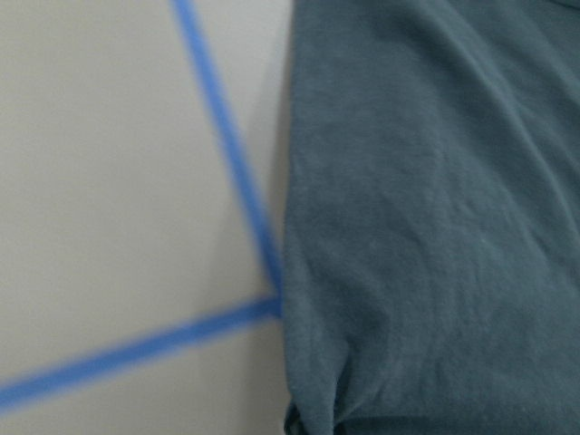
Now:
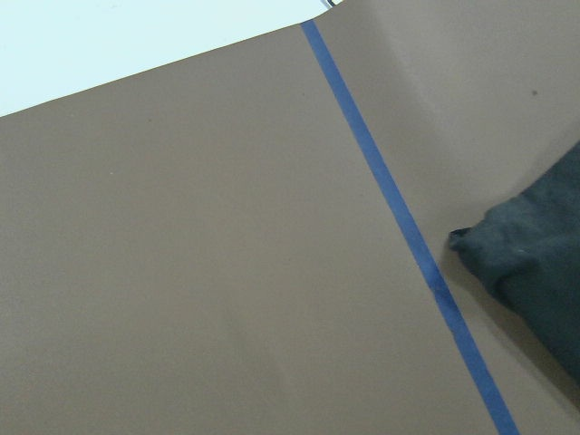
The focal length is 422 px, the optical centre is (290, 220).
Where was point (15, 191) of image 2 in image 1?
out of view
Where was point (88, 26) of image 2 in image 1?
out of view
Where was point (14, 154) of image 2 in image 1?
out of view
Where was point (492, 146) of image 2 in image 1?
out of view
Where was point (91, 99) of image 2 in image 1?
out of view
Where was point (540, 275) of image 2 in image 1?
out of view
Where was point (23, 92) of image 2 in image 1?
out of view
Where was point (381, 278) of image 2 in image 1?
out of view
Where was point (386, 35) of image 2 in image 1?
out of view
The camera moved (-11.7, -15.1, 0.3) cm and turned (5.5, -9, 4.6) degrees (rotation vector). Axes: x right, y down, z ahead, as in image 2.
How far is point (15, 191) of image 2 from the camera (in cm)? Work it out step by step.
In image 1: out of view, so can't triangulate
Estimated depth ~ 27.6 cm
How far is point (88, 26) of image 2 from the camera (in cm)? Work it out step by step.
In image 1: out of view, so can't triangulate
Estimated depth ~ 34.7 cm
